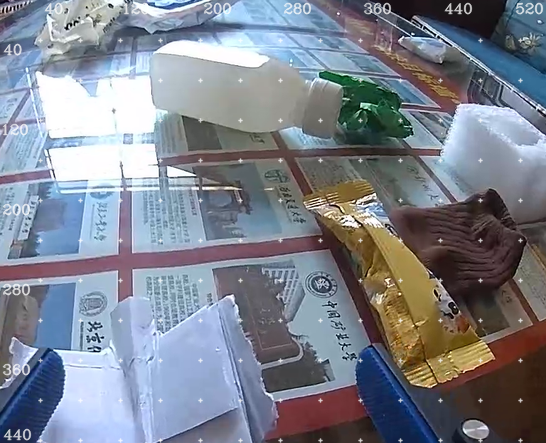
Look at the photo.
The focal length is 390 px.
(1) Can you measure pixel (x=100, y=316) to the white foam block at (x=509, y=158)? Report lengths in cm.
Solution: 25.4
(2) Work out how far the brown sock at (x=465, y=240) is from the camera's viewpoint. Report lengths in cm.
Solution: 19.6
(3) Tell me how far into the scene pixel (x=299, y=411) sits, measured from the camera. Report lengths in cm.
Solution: 13.0
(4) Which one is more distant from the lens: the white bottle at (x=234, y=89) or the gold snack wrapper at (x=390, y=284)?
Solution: white bottle
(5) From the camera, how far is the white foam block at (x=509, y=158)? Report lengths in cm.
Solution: 21.8
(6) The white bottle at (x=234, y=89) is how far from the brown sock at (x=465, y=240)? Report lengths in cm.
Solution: 17.2
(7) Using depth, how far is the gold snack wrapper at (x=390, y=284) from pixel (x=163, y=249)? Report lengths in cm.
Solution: 10.5
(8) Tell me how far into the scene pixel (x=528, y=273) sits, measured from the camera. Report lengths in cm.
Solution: 20.3
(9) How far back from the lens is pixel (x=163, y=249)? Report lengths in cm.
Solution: 18.0
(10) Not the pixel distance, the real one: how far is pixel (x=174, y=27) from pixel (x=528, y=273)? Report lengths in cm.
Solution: 48.8
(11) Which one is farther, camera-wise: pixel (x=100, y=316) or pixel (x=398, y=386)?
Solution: pixel (x=100, y=316)
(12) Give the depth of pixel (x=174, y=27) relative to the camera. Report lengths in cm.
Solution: 46.6
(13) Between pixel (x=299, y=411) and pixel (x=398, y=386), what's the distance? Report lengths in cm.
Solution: 5.4
